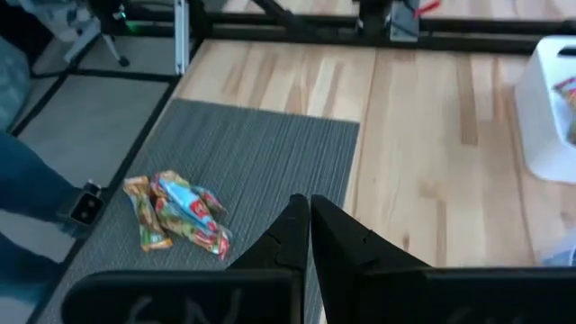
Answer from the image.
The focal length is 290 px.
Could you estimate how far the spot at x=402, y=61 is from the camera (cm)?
53.5 cm.
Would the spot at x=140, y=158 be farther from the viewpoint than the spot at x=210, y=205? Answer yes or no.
Yes.
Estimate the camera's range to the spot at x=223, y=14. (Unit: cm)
65.4 cm.
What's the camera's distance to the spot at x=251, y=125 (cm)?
50.6 cm.
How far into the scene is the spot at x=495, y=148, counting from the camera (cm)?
42.1 cm.
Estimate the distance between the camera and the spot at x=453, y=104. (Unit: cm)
47.0 cm.
